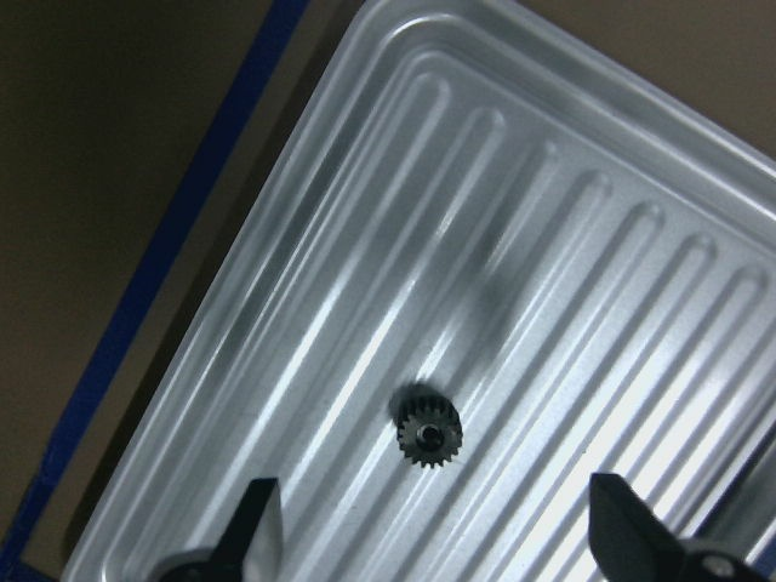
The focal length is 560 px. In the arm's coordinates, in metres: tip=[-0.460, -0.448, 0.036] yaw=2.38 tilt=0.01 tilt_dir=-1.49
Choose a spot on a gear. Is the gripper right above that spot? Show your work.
Gear: at (429, 435)
Spot straight below the gripper: (427, 454)
Gap right in the picture ≈ 0.001 m
Gap up in the picture ≈ 0.005 m
Picture right, in the arm's axes = (cos(yaw), sin(yaw)) = (cos(2.38), sin(2.38)) = (-0.724, 0.690)
Picture up, in the arm's axes = (-sin(yaw), cos(yaw)) = (-0.690, -0.724)
Move = gap right × picture right + gap up × picture up = 0.001 × (-0.724, 0.690) + 0.005 × (-0.690, -0.724) = (-0.004, -0.003) m
Goal = tip + move = (-0.460, -0.448) + (-0.004, -0.003) = (-0.464, -0.451) m
Length of the move = √((-0.004)² + (-0.003)²) = 0.005 m
Lined up (within 0.02 m)? 0.005 < 0.02, so yes
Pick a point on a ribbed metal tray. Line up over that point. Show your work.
Ribbed metal tray: at (491, 218)
Spot straight below the gripper: (427, 454)
Gap right in the picture ≈ 0.022 m
Gap up in the picture ≈ 0.078 m
Picture right, in the arm's axes = (cos(yaw), sin(yaw)) = (cos(2.38), sin(2.38)) = (-0.724, 0.690)
Picture up, in the arm's axes = (-sin(yaw), cos(yaw)) = (-0.690, -0.724)
Move = gap right × picture right + gap up × picture up = 0.022 × (-0.724, 0.690) + 0.078 × (-0.690, -0.724) = (-0.070, -0.041) m
Goal = tip + move = (-0.460, -0.448) + (-0.070, -0.041) = (-0.530, -0.489) m
Length of the move = √((-0.070)² + (-0.041)²) = 0.081 m
Already lined up (within 0.02 m)? 0.081 ≥ 0.02, so no
